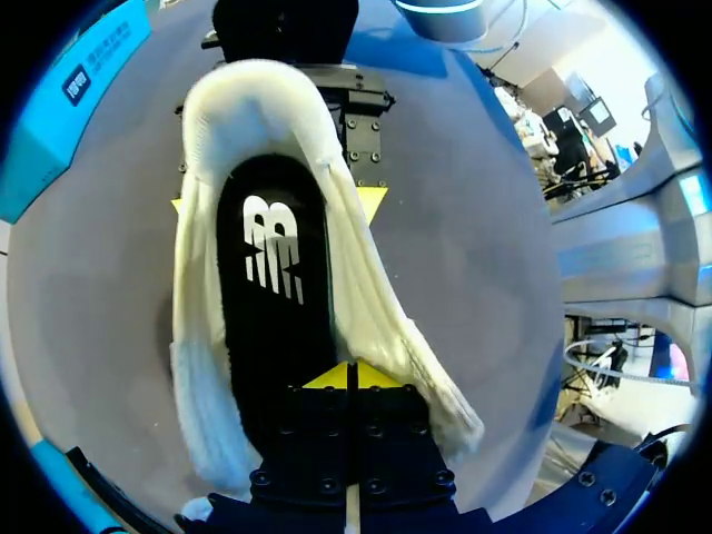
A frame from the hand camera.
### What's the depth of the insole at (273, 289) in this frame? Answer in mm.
Depth: 115 mm.

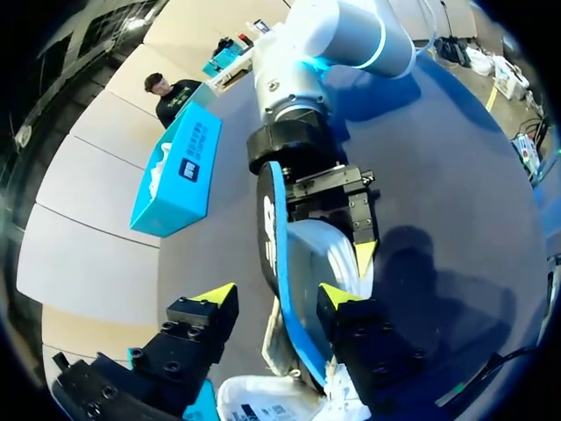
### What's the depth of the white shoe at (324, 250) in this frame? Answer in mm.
Depth: 139 mm.

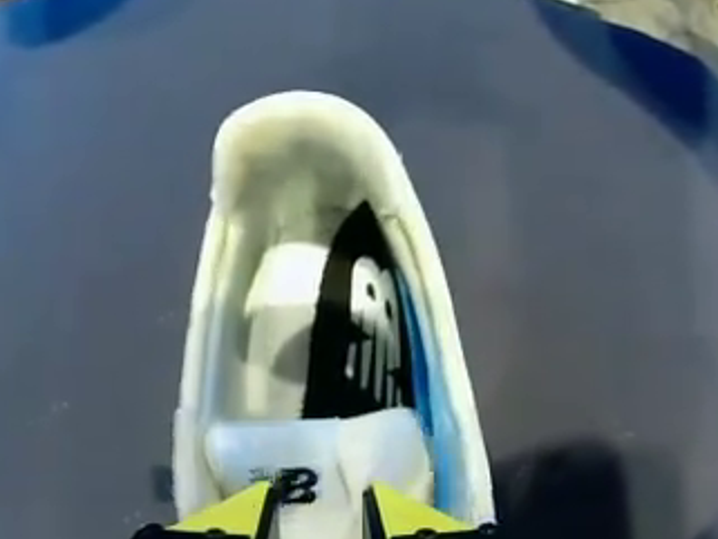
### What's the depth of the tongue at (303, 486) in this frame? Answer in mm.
Depth: 108 mm.

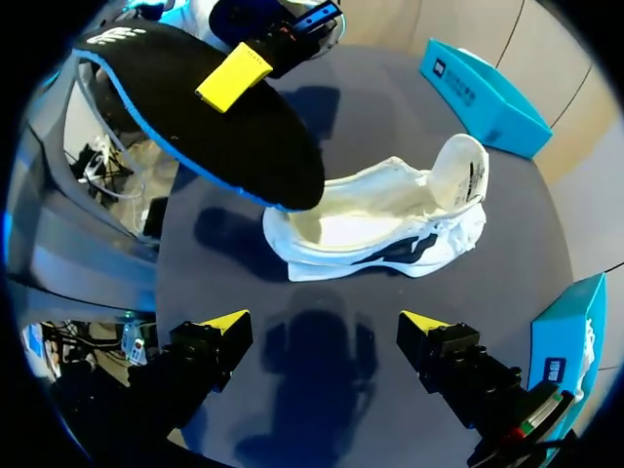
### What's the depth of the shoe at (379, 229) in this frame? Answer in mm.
Depth: 224 mm.

